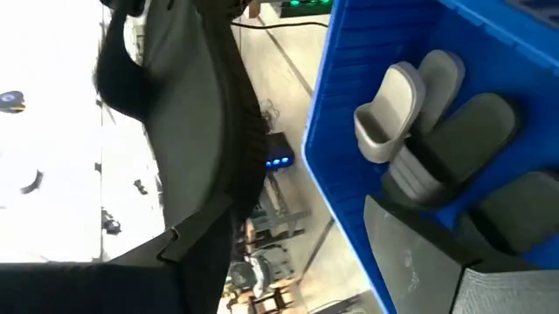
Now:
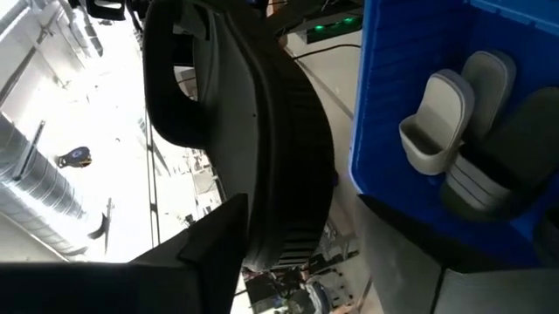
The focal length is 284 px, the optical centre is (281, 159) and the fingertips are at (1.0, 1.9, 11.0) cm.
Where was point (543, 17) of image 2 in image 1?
[495, 20]
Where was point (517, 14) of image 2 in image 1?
[474, 15]
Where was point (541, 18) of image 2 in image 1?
[492, 22]
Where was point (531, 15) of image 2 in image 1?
[485, 17]
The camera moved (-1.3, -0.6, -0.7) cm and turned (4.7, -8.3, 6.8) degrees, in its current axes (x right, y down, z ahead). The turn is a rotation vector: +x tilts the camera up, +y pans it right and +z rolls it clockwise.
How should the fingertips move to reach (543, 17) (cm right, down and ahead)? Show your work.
In image 1: (495, 20)
Lens distortion: small, but there's too little parallax to triangulate reliably
Estimated depth ~ 20.8 cm
Right of the camera ~ 19.4 cm
Down from the camera ~ -10.5 cm
Offset = (right, down, depth) - fingertips = (19.4, -10.5, 20.8) - (1.0, 1.9, 11.0) = (18.4, -12.4, 9.8) cm
Between the fingers? no
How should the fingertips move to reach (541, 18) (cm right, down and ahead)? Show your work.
In image 1: (492, 22)
Lens distortion: small, but there's too little parallax to triangulate reliably
Estimated depth ~ 21.0 cm
Right of the camera ~ 19.4 cm
Down from the camera ~ -10.5 cm
Offset = (right, down, depth) - fingertips = (19.4, -10.5, 21.0) - (1.0, 1.9, 11.0) = (18.4, -12.4, 10.0) cm
Between the fingers? no
